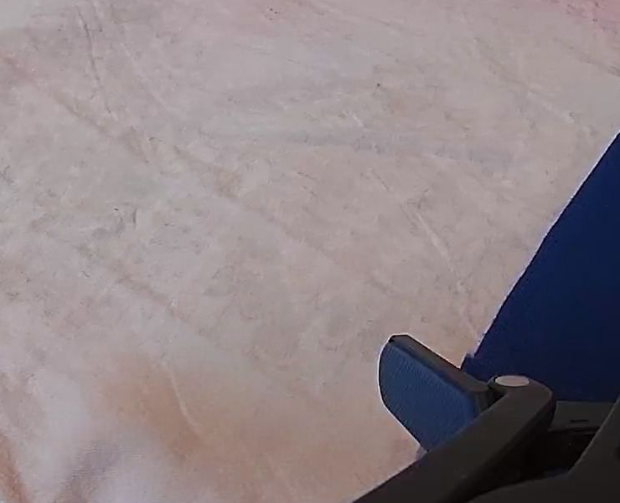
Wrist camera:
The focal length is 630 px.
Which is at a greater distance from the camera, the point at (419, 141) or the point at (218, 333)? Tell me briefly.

The point at (419, 141) is the more distant one.

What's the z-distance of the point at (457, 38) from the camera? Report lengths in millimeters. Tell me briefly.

354 millimetres.

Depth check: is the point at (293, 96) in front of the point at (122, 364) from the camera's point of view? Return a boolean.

False

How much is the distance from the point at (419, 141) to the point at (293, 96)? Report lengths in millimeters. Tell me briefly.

It's about 65 millimetres.

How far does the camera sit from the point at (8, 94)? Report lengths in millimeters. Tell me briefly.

268 millimetres from the camera.

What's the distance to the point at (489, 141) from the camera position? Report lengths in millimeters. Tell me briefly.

I'd say 293 millimetres.

